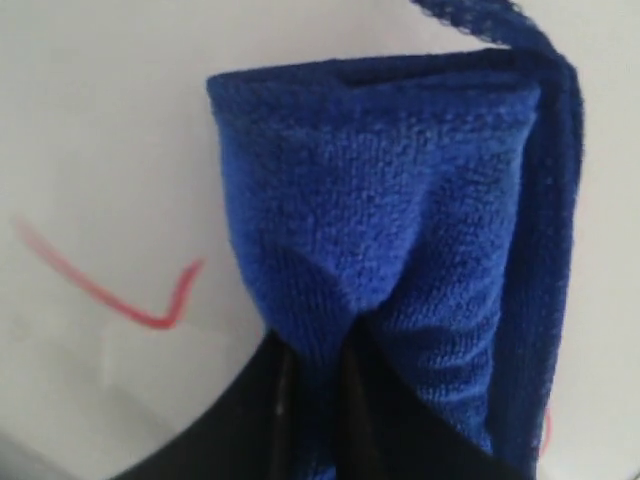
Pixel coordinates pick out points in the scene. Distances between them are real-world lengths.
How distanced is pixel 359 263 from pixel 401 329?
23mm

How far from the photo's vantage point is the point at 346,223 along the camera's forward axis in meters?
0.105

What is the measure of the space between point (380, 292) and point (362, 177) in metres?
0.028

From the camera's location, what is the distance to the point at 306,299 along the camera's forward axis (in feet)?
0.351

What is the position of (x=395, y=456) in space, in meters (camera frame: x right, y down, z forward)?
(0.010, 0.032, 0.067)

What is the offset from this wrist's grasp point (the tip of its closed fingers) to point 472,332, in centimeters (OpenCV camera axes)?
(3.9, -0.4, 0.2)

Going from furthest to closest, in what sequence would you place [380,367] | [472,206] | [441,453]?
1. [472,206]
2. [380,367]
3. [441,453]

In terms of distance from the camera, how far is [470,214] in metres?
0.116

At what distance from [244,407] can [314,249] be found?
36 mm

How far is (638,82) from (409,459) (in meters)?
0.138

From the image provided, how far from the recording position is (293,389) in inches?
3.78

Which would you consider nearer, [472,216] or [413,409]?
[413,409]

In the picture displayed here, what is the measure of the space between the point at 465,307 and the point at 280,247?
1.93 inches

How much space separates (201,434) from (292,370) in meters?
0.029

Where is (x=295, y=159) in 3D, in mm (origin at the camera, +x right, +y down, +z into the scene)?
(-5, -12, 102)

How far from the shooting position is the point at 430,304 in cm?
11.8

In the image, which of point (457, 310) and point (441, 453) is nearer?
point (441, 453)

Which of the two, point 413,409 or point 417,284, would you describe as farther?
point 417,284

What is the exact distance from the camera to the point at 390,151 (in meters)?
0.104

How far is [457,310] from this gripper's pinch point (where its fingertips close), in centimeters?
3.6

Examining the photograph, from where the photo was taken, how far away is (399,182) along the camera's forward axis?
106mm

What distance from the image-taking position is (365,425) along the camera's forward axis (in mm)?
79

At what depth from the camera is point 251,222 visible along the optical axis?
0.106m

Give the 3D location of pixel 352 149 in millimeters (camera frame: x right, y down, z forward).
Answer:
(7, -14, 101)

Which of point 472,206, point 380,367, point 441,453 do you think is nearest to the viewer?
point 441,453
